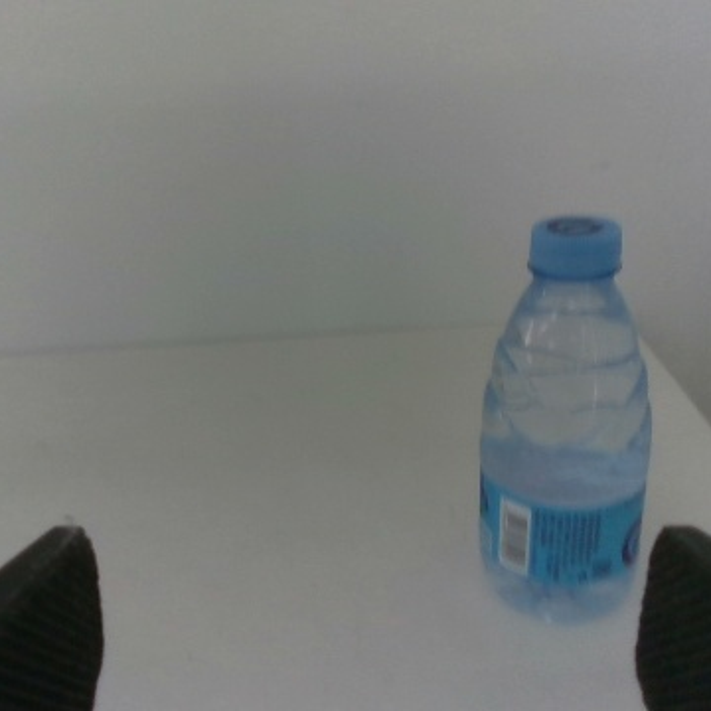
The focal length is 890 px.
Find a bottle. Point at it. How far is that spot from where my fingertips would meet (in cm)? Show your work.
Where the fingertips would meet: pixel (373, 591), depth ~ 11.9 cm
Bottle: pixel (567, 421), depth ~ 33.5 cm
Forward = object depth - fingertip depth = 33.5 - 11.9 = 21.6 cm
Right of the fingertips ~ 8.4 cm
Down from the fingertips ~ -0.6 cm
Total distance = sqrt(forward**2 + right**2 + down**2) = sqrt(21.6**2 + 8.4**2 + (-0.6)**2) = 23.2 cm
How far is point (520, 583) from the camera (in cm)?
36.3
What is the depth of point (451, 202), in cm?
61.8
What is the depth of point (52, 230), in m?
0.618
